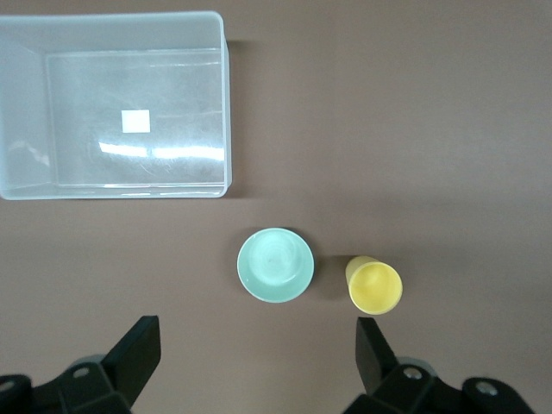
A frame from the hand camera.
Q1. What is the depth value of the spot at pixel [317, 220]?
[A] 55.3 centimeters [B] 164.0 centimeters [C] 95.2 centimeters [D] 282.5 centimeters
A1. [A]

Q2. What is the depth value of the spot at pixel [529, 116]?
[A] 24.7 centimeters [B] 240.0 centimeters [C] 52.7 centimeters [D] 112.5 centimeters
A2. [C]

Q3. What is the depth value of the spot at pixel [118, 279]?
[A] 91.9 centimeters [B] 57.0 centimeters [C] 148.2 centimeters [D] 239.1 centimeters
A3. [B]

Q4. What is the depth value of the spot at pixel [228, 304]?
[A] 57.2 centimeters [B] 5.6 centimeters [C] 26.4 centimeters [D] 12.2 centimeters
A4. [A]

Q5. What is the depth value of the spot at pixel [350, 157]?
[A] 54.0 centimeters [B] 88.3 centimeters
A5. [A]

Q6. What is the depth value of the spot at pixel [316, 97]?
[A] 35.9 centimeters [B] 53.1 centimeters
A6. [B]

